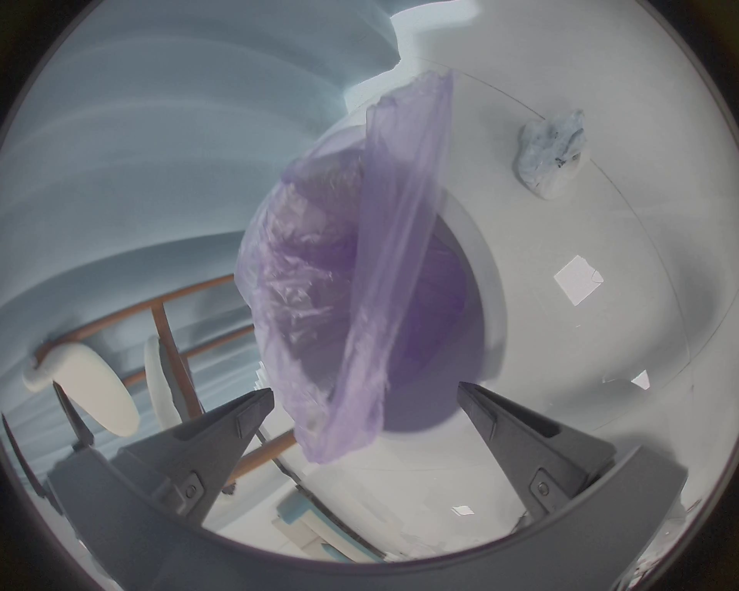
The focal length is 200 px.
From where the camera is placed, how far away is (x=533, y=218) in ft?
0.740

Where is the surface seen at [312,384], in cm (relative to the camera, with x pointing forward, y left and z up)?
(20.4, 6.1, -9.6)

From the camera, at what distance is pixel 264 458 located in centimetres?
25.4

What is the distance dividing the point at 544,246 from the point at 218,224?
1.761ft

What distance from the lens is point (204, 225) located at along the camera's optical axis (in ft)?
0.921

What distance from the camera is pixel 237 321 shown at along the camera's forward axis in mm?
650

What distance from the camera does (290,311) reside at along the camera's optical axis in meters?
0.209

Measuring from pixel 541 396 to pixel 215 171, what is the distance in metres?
0.691

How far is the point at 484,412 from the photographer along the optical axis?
0.222ft

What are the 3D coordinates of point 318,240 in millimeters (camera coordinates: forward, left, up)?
(191, 50, 56)

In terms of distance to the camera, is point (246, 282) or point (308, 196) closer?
point (308, 196)

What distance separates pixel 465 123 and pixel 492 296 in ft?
1.074

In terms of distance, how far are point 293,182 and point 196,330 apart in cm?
65.4

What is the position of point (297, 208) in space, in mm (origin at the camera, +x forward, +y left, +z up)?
(155, 60, 74)

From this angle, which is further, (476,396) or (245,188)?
(245,188)

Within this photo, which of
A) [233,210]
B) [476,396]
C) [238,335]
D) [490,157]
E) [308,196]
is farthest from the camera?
[238,335]

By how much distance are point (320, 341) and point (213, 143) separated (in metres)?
0.368

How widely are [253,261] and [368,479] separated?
3.040 feet

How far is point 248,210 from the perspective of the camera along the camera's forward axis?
342 millimetres

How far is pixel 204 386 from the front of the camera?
643 mm

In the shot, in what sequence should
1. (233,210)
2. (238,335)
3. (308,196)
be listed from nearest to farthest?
1. (308,196)
2. (233,210)
3. (238,335)

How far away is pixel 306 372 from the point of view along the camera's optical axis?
21.0 centimetres
